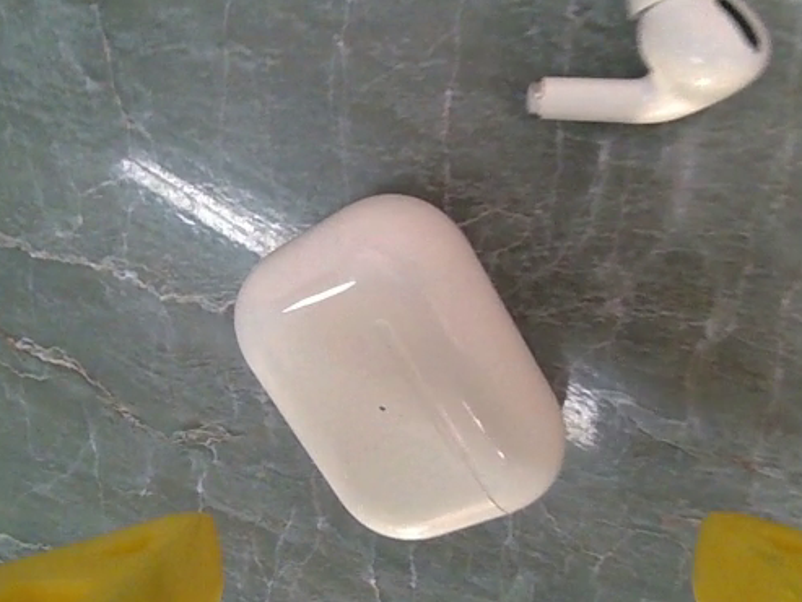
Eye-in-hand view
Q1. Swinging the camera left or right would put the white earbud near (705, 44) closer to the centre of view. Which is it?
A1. right

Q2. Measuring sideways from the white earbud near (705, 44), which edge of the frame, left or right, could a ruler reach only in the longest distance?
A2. left

